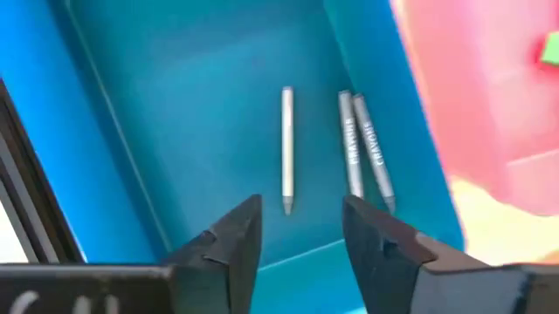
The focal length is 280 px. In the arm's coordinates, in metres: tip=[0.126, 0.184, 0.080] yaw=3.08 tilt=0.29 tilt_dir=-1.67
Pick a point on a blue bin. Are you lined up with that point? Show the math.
Blue bin: pixel (146, 79)
Spot straight below the gripper: (294, 177)
Error right in the image ≈ -0.105 m
Error up in the image ≈ 0.071 m
Image right, in the arm's axes = (cos(yaw), sin(yaw)) = (cos(3.08), sin(3.08)) = (-0.998, 0.062)
Image up, in the arm's axes = (-sin(yaw), cos(yaw)) = (-0.062, -0.998)
Move = error right × image right + error up × image up = -0.105 × (-0.998, 0.062) + 0.071 × (-0.062, -0.998) = (0.100, -0.077) m
New position = tip + move = (0.126, 0.184) + (0.100, -0.077) = (0.226, 0.107) m
Distance to move = √(0.100² + (-0.077)²) = 0.126 m
Lined up (within 0.02 m)? 0.126 ≥ 0.02, so no
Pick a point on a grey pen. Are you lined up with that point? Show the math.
Grey pen: pixel (362, 112)
Spot straight below the gripper: (294, 177)
Error right in the image ≈ 0.047 m
Error up in the image ≈ 0.046 m
Image right, in the arm's axes = (cos(yaw), sin(yaw)) = (cos(3.08), sin(3.08)) = (-0.998, 0.062)
Image up, in the arm's axes = (-sin(yaw), cos(yaw)) = (-0.062, -0.998)
Move = error right × image right + error up × image up = 0.047 × (-0.998, 0.062) + 0.046 × (-0.062, -0.998) = (-0.050, -0.043) m
New position = tip + move = (0.126, 0.184) + (-0.050, -0.043) = (0.076, 0.141) m
Distance to move = √((-0.050)² + (-0.043)²) = 0.066 m
Lined up (within 0.02 m)? 0.066 ≥ 0.02, so no
